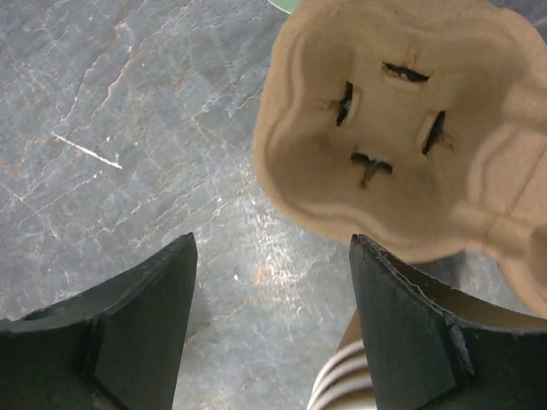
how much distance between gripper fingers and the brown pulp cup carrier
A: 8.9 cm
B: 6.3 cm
A
